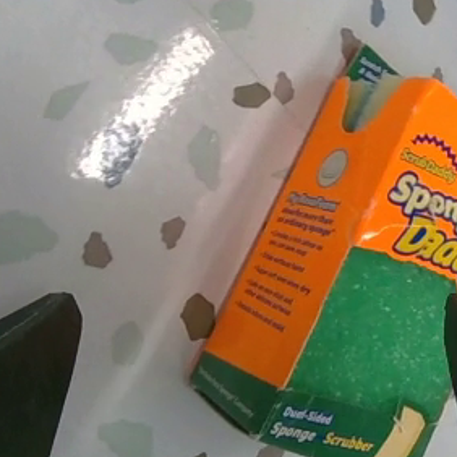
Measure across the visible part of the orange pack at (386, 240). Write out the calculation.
Actual size ≈ 11.4 cm
Edge pixels: (291, 449), (454, 94)
Apparent size = √((454 - 291)² + (449 - 94)²) = 391 px
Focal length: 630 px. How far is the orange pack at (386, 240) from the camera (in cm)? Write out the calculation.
Depth = focal length × actual size / apparent size = 630 × 11.4 / 391 = 18.4 cm
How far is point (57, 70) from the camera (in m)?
0.173
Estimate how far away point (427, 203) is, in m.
0.190
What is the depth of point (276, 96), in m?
0.213
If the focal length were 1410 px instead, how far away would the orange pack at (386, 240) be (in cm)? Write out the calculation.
Depth = focal length × actual size / apparent size = 1410 × 11.4 / 391 = 41.1 cm
